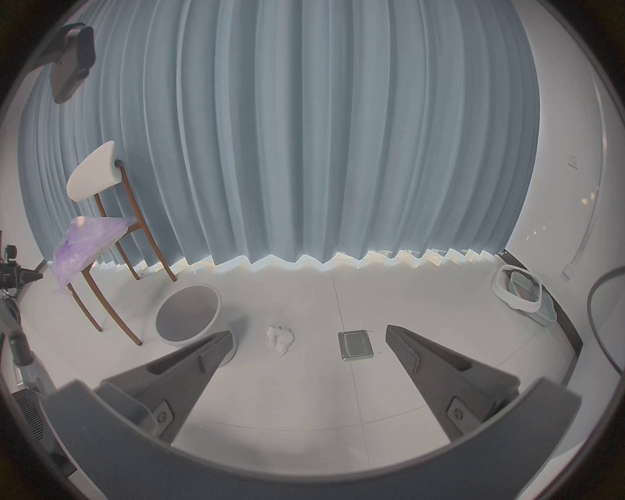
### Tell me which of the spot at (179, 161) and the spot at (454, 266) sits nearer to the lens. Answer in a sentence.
From the camera's viewpoint, the closer of the spot at (179, 161) and the spot at (454, 266) is the spot at (179, 161).

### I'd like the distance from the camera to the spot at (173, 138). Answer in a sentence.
From the lens, the spot at (173, 138) is about 0.551 m away.

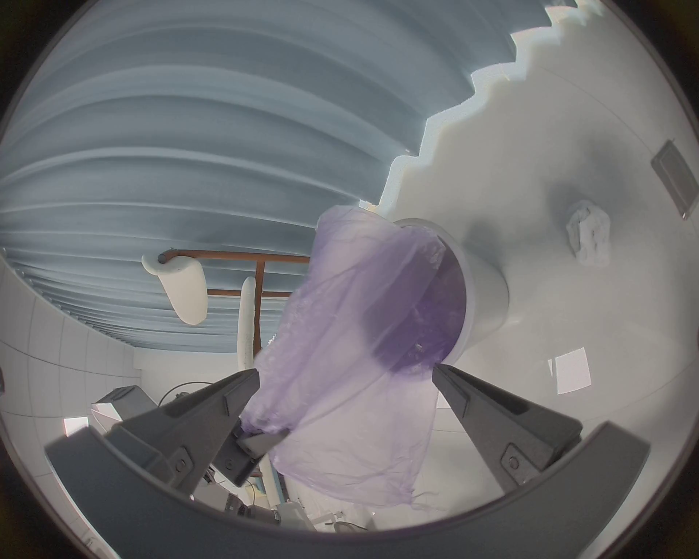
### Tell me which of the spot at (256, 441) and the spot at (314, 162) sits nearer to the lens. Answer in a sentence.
From the camera's viewpoint, the closer of the spot at (256, 441) and the spot at (314, 162) is the spot at (256, 441).

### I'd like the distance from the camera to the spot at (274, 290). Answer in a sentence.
From the lens, the spot at (274, 290) is about 0.990 m away.

